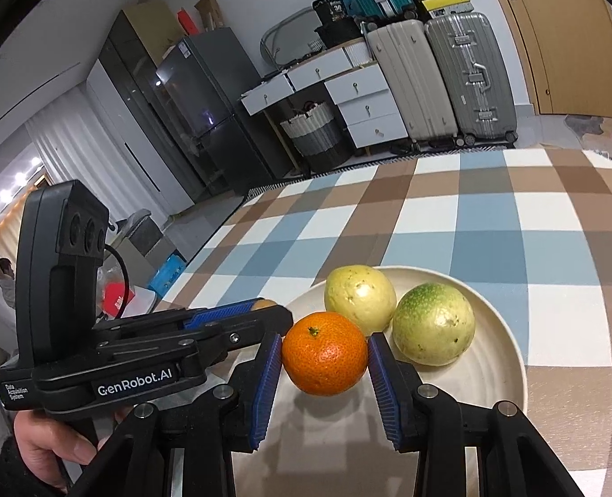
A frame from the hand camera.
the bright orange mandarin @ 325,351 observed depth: 0.108 meters
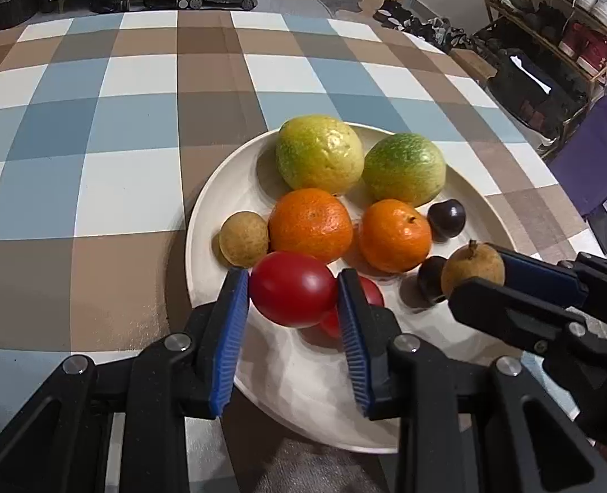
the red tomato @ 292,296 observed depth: 0.119 meters
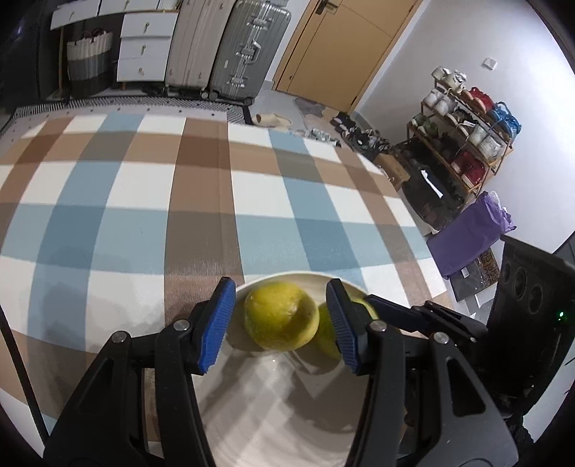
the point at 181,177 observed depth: 0.215 meters
